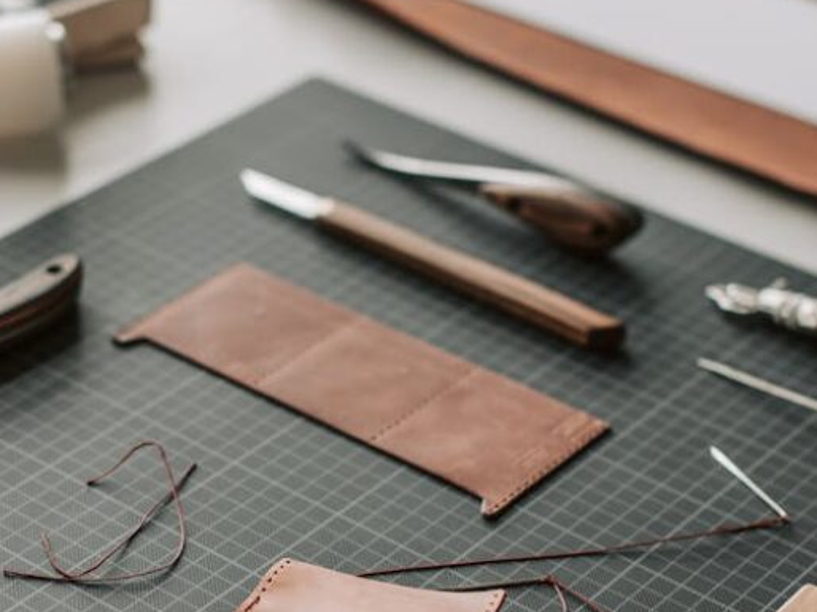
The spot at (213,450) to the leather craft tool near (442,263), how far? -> 0.5 feet
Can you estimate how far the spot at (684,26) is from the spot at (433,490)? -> 1.3 feet
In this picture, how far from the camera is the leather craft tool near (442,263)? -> 4.2 feet
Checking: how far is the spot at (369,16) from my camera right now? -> 4.9 feet
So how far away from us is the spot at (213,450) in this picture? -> 3.9 feet
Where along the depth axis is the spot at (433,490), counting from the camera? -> 3.8 feet
